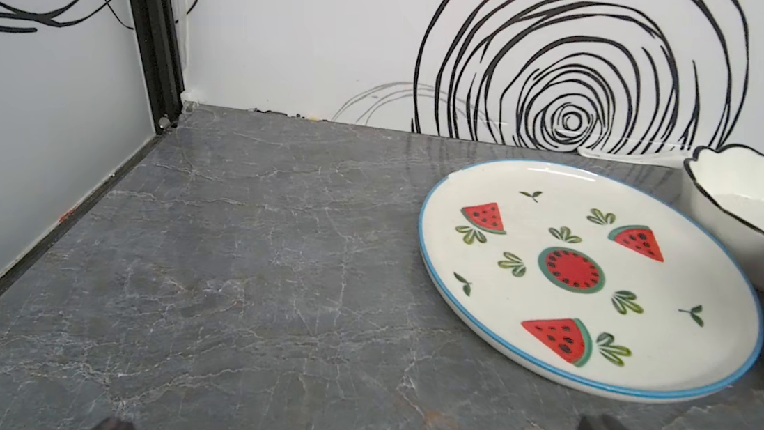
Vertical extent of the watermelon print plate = 0.7 inches
